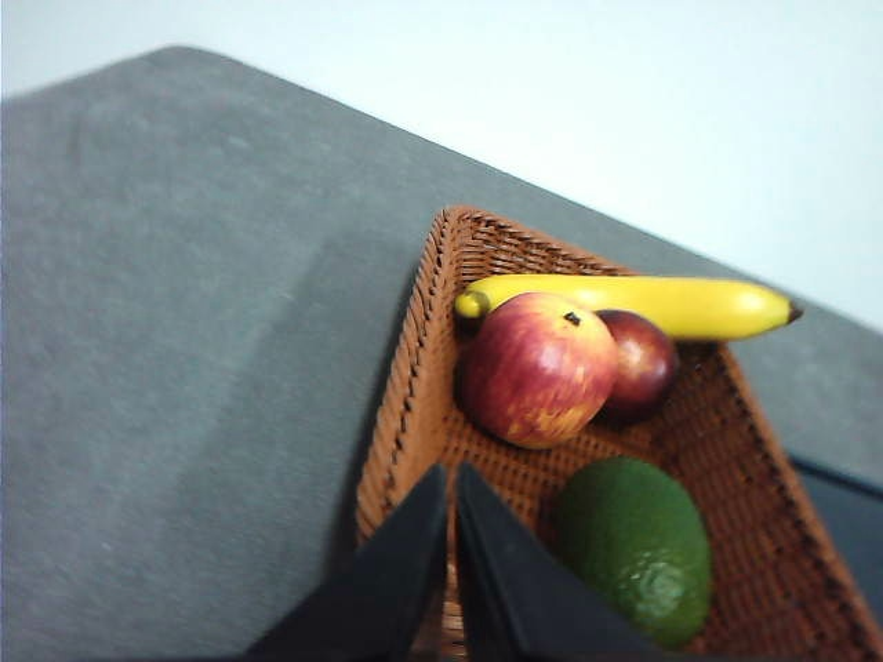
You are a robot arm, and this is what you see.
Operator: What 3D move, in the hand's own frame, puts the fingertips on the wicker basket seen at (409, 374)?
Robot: Left by 1.7 centimetres; down by 2.8 centimetres; forward by 11.4 centimetres.
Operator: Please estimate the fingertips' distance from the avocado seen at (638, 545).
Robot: 12.5 centimetres.
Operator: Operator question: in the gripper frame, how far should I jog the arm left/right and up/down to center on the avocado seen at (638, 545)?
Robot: Right by 6.4 centimetres; down by 7.7 centimetres.
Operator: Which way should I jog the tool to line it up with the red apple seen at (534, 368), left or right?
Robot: Right.
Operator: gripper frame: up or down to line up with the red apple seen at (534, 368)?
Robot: Down.
